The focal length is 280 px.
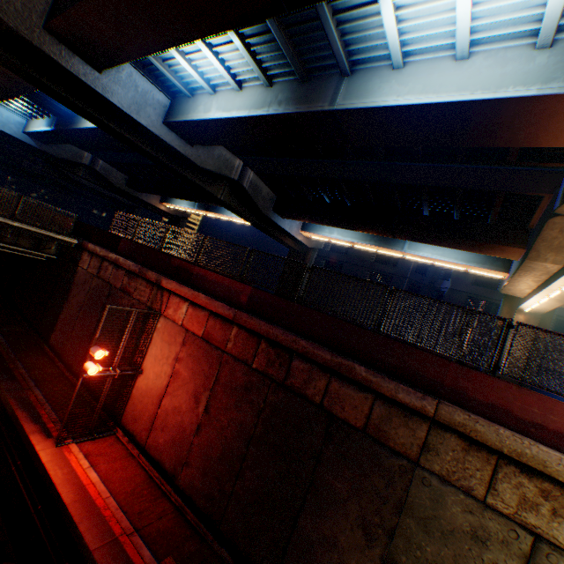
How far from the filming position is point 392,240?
24.4 meters

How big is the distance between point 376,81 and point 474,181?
27.3ft

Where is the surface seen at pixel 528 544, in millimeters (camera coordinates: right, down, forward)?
(4388, 4670, 5023)

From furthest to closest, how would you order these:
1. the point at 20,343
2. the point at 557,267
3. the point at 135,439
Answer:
1. the point at 20,343
2. the point at 557,267
3. the point at 135,439

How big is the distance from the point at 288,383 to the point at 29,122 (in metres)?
39.4

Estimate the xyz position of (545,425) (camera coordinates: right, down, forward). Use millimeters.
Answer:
(4994, 2710, 5336)

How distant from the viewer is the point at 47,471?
8453 mm

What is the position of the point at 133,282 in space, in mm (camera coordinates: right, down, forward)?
(-6763, 20, 12844)

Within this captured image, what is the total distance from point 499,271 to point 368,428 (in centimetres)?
1944

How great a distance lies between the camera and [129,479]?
29.8ft

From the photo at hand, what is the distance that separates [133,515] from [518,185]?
19516 mm

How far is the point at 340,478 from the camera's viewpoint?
6.79m

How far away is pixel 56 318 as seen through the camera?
629 inches

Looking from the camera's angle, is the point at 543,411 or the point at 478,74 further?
the point at 478,74

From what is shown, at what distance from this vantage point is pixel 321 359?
7.45m

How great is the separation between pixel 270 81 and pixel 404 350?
11.5 metres

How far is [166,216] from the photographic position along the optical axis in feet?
153

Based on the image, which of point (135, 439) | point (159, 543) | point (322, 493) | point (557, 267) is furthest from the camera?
point (557, 267)

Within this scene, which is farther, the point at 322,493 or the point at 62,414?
the point at 62,414

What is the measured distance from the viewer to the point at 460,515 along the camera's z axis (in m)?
5.55

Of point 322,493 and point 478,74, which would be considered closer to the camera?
point 322,493

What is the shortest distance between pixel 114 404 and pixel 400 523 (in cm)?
1020

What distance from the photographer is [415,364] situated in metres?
6.64
